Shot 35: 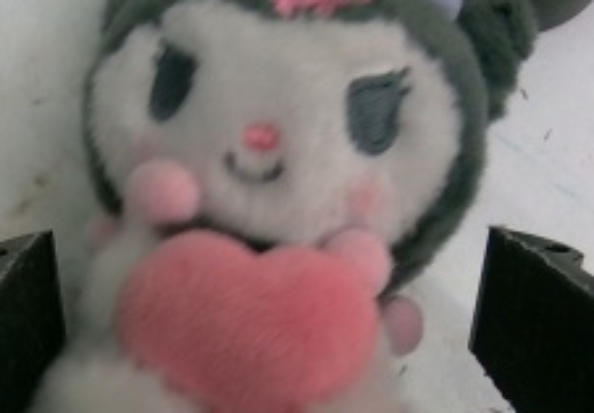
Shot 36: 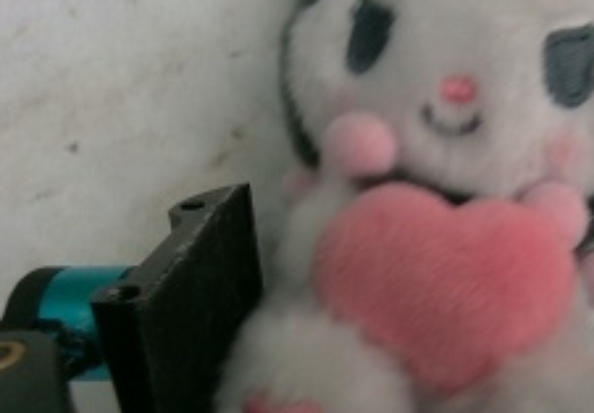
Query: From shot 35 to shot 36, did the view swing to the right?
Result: no
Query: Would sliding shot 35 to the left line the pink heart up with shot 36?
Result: no
